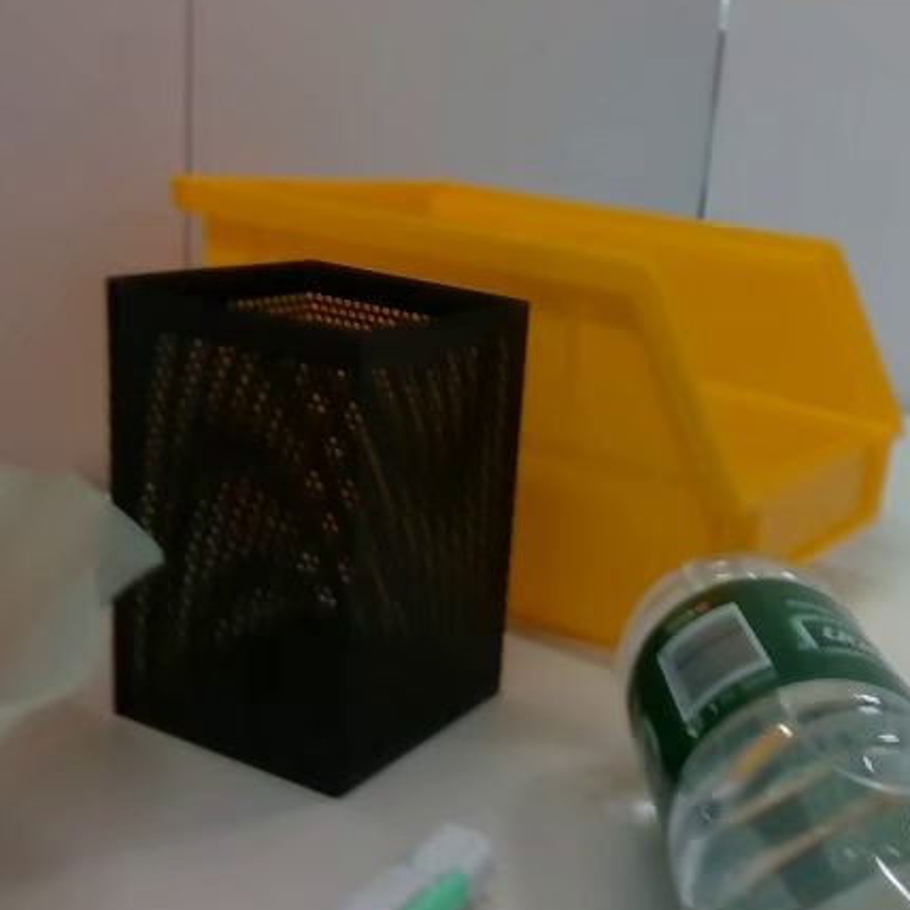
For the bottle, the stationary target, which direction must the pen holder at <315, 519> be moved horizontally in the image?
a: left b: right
b

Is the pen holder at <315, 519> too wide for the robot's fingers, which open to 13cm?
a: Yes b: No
b

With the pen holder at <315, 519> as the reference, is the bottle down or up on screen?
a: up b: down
b

